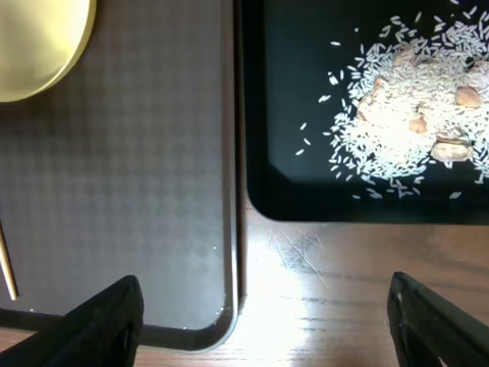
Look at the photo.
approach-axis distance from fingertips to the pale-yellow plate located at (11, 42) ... 24 cm.
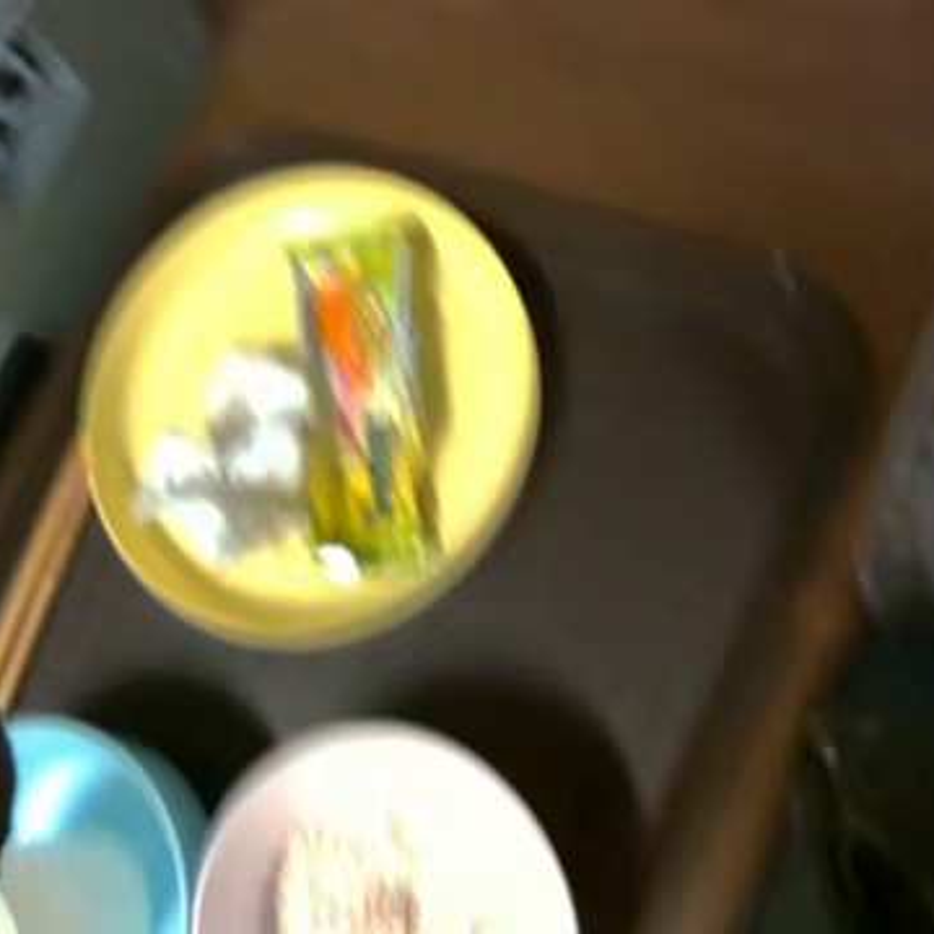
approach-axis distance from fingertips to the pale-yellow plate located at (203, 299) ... 29 cm.
